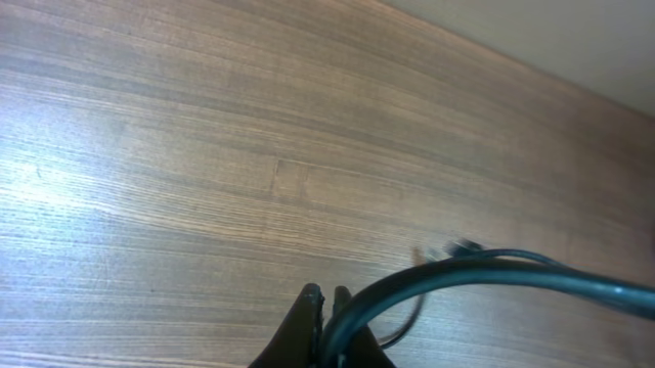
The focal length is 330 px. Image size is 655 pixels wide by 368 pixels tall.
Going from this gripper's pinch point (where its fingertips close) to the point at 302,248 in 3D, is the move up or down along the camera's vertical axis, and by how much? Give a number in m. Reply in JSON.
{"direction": "down", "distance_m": 0.039}

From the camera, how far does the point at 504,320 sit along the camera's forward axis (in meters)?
0.45

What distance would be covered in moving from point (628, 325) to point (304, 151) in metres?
0.60

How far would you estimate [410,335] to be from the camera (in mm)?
402

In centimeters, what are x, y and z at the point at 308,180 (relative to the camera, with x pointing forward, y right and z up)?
(39.9, -2.3, 0.5)

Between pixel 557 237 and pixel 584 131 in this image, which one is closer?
pixel 557 237

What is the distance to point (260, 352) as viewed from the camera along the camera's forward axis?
0.34 m

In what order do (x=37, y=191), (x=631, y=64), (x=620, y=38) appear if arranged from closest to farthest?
(x=37, y=191) < (x=620, y=38) < (x=631, y=64)

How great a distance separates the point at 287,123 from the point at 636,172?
682 millimetres

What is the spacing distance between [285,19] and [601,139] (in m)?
0.61

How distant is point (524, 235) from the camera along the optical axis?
0.50 metres

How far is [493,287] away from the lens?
1.508 feet

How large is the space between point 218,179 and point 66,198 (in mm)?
140

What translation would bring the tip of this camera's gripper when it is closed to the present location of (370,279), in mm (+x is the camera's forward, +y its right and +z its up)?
(304, 53, -80)

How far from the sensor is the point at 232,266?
13.76 inches

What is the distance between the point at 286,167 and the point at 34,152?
0.24 metres

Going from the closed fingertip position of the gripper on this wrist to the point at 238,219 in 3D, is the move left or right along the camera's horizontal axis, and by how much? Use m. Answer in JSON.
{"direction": "left", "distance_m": 0.096}

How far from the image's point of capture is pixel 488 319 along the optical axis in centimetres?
44.6

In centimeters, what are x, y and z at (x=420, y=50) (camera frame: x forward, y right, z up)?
(50.4, 14.0, 20.5)

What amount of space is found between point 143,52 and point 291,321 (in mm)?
393

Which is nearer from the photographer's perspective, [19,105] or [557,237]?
[19,105]

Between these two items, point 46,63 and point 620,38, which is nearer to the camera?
point 46,63

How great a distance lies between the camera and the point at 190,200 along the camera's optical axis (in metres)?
0.35

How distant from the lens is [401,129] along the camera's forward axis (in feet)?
1.51

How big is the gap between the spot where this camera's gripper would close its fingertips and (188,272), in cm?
28.2

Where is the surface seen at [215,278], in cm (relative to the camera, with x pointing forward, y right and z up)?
(34.1, -11.6, -9.7)

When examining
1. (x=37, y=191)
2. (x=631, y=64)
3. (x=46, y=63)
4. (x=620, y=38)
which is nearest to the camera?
(x=37, y=191)
